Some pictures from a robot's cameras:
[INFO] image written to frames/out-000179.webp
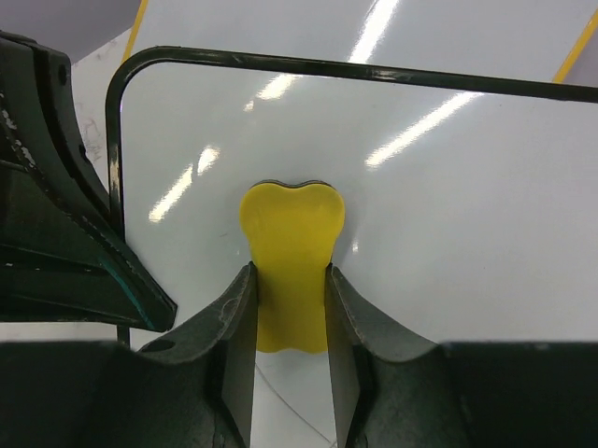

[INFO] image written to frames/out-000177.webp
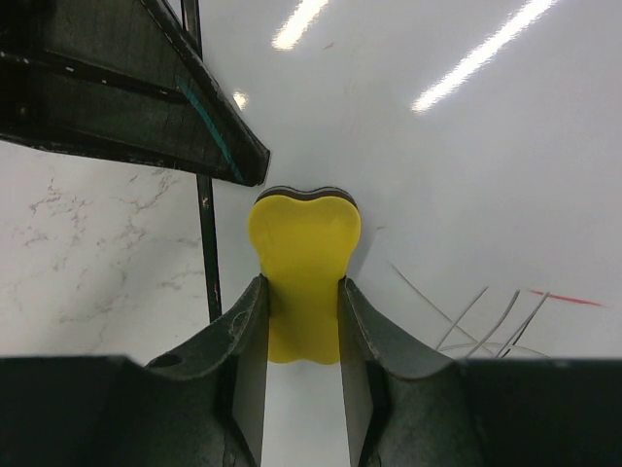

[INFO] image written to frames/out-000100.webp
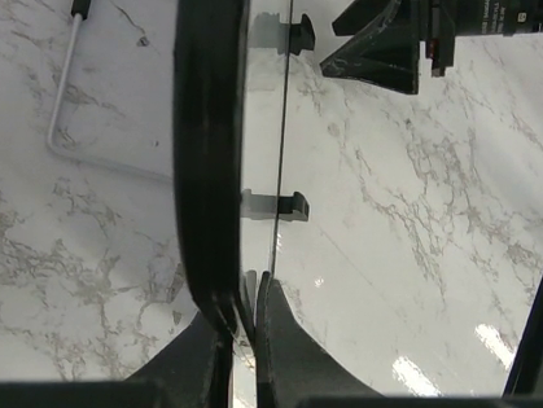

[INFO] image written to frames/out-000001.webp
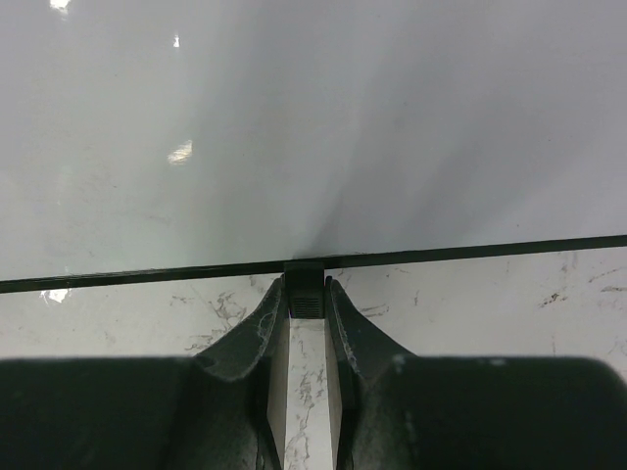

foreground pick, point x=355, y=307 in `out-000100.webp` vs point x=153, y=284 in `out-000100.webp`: Point x=153, y=284 in `out-000100.webp`
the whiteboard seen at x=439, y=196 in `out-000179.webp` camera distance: 153 millimetres
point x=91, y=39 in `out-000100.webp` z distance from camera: 329 millimetres
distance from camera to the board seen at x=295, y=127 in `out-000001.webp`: 148 millimetres
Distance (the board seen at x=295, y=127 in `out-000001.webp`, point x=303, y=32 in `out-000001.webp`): 35 millimetres
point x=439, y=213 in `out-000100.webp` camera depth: 478 millimetres
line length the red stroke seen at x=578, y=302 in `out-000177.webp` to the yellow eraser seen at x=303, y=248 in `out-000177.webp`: 119 millimetres
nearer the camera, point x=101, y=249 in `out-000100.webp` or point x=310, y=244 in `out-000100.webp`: Point x=101, y=249 in `out-000100.webp`
